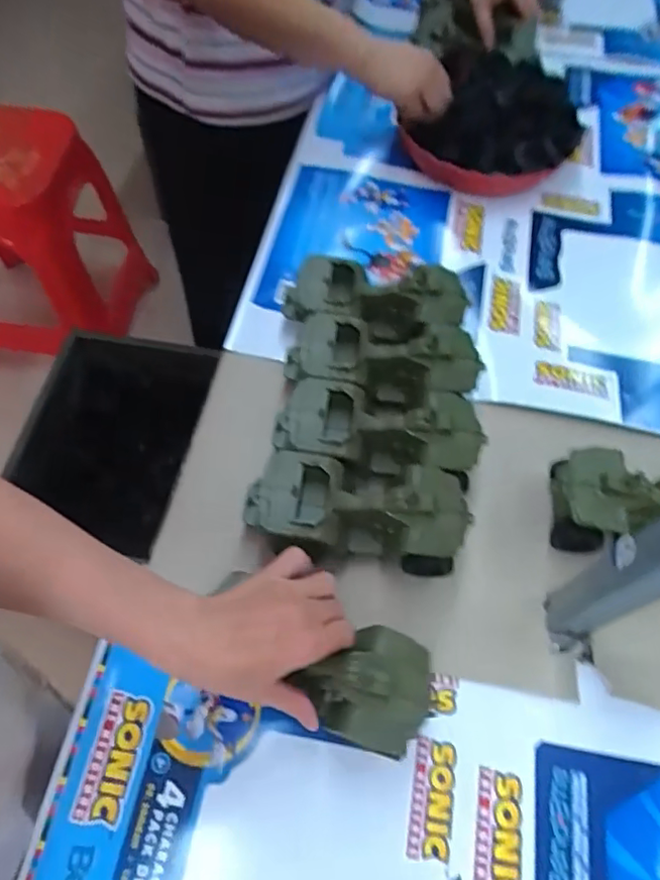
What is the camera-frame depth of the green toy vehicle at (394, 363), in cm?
59.6
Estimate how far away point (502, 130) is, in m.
0.712
